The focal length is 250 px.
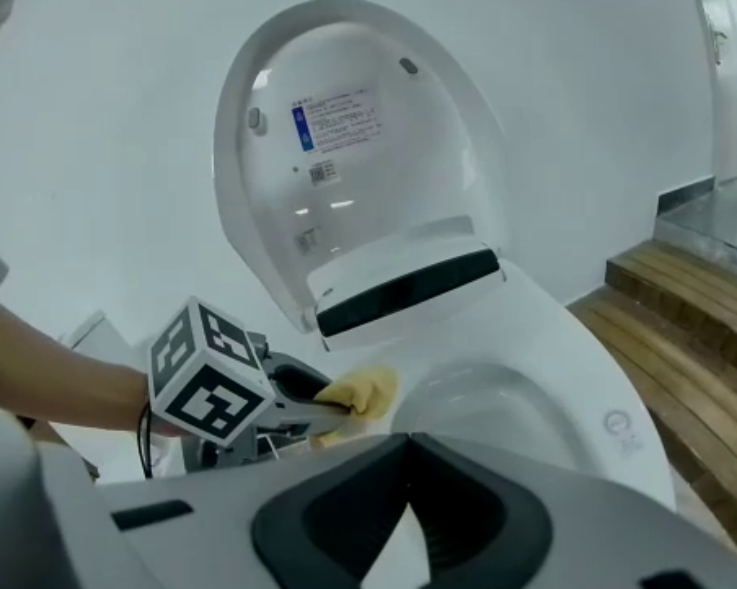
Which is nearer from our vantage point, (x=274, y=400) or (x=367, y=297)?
(x=274, y=400)

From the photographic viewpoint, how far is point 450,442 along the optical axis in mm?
82

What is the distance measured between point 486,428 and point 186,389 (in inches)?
17.46

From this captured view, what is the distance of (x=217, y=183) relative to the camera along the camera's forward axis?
1.032ft

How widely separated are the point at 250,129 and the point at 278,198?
0.125 meters

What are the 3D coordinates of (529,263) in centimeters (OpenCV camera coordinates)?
(45.7, -9.8, 61.5)

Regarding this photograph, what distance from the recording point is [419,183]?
1.260ft

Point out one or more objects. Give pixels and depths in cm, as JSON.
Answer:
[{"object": "cloth", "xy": [364, 389], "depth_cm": 24.5}, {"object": "seat", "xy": [599, 442], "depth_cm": 14.1}]

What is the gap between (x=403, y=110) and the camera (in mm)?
354

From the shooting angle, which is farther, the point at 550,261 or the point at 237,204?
the point at 550,261

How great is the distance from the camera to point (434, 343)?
32.8 cm

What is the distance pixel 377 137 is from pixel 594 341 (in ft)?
1.390

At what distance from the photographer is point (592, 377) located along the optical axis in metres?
0.186

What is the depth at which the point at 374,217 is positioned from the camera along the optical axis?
39.7 cm

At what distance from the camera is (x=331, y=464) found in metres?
0.073

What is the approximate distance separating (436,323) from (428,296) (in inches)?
1.65

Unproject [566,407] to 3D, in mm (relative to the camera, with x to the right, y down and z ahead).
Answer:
(206, 117, 192)

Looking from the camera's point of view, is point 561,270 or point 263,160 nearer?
point 263,160
